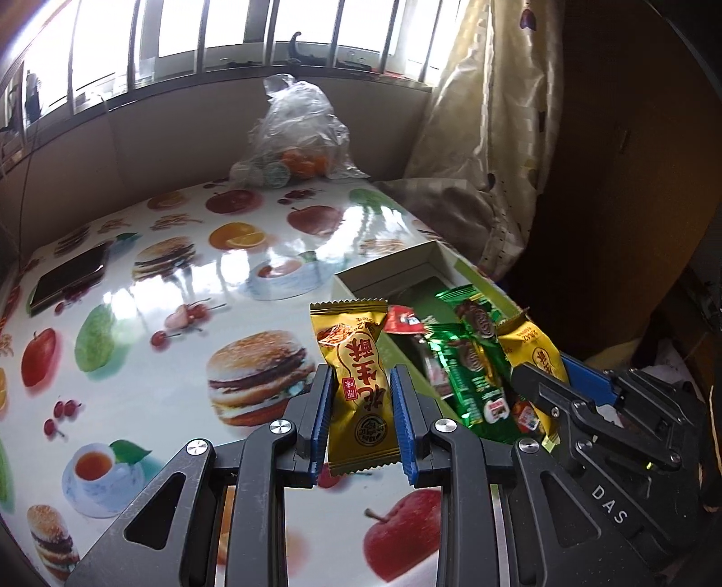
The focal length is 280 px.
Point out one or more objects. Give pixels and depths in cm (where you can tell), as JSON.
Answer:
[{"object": "phone", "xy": [67, 280]}, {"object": "red wrapper", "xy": [403, 320], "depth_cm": 23.6}, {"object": "open box", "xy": [432, 257], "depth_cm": 33.3}, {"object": "fruit-print table", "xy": [135, 316], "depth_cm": 22.2}, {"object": "clear plastic bag", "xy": [298, 130]}, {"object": "gold peanut-candy packet", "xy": [358, 388], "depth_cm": 10.9}]

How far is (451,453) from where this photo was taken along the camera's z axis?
67 mm

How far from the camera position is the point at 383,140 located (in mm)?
626

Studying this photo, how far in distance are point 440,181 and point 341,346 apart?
0.622 m

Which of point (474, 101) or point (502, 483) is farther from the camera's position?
point (474, 101)

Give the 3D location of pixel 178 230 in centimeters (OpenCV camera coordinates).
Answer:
(-26.1, -10.5, 32.9)

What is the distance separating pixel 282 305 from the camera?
26.6cm

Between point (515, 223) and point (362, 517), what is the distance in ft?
2.198

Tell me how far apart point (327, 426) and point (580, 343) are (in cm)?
99.7

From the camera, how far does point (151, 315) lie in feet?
0.748

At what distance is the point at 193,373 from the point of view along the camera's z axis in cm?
20.1

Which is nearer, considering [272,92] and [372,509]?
[372,509]

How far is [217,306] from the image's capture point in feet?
0.826

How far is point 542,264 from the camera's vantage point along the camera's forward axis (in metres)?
0.764

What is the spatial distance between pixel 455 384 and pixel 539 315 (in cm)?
86.7

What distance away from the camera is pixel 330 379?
0.348 ft

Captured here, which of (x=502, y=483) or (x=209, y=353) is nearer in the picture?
(x=502, y=483)

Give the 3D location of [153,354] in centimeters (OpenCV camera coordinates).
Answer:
(-18.9, 4.7, 20.1)
